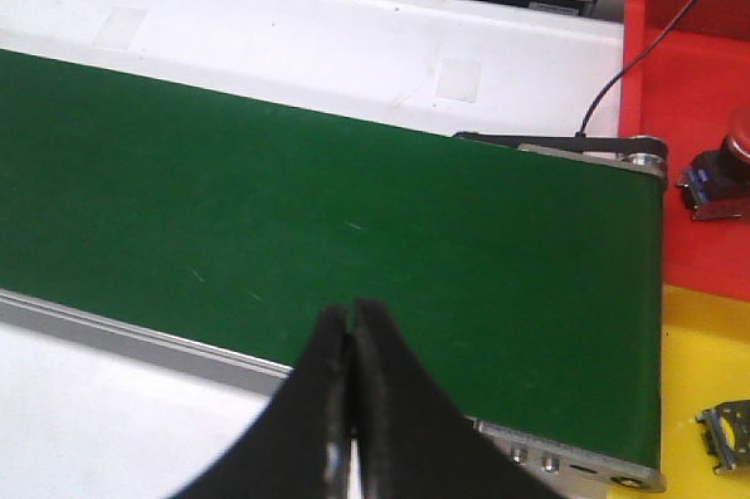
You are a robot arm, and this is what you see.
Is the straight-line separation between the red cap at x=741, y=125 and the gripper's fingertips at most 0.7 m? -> Yes.
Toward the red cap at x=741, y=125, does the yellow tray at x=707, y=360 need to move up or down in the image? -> Up.
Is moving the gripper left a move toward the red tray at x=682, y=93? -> No.
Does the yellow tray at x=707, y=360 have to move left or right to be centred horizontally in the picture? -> Left.
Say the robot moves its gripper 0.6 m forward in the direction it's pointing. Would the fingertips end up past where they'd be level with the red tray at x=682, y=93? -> Yes.
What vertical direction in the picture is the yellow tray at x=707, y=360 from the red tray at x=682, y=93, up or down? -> Down.
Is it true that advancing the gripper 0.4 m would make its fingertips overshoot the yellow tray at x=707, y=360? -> Yes.
